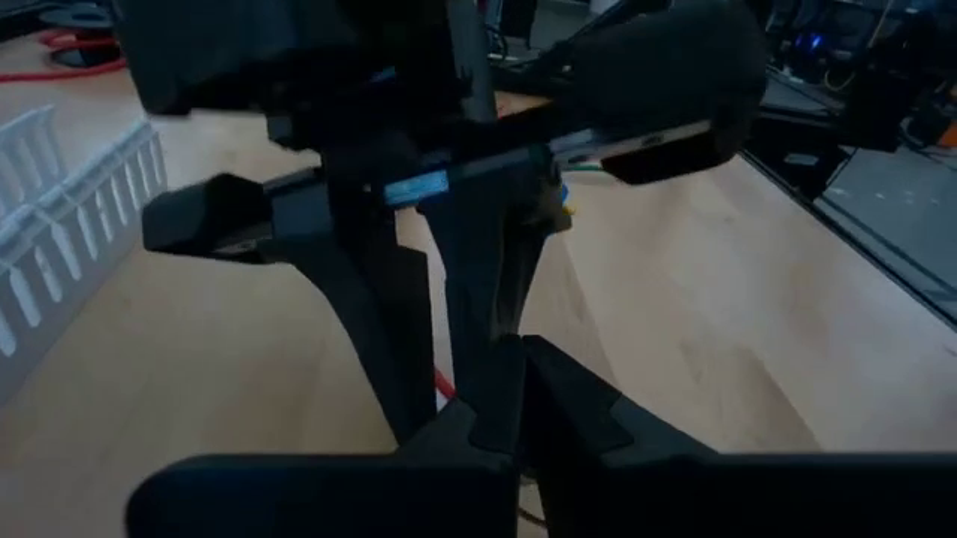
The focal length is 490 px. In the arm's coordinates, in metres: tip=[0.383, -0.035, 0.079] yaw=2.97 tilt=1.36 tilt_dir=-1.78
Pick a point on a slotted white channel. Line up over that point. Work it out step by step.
Slotted white channel: pixel (68, 211)
Going straight down, the gripper lands: below the image
Error right in the image: about -0.169 m
Error up in the image: about 0.089 m
Image right, in the arm's axes = (cos(yaw), sin(yaw)) = (cos(2.97), sin(2.97)) = (-0.985, 0.171)
Image up, in the arm's axes = (-sin(yaw), cos(yaw)) = (-0.171, -0.985)
Move = error right * image right + error up * image up = -0.169 * (-0.985, 0.171) + 0.089 * (-0.171, -0.985) = (0.151, -0.117) m
New position = tip + move = (0.383, -0.035) + (0.151, -0.117) = (0.534, -0.152) m
Length of the move = sqrt(0.151^2 + (-0.117)^2) = 0.191 m
Lined up before moving (within 0.02 m)? 0.191 >= 0.02, so no
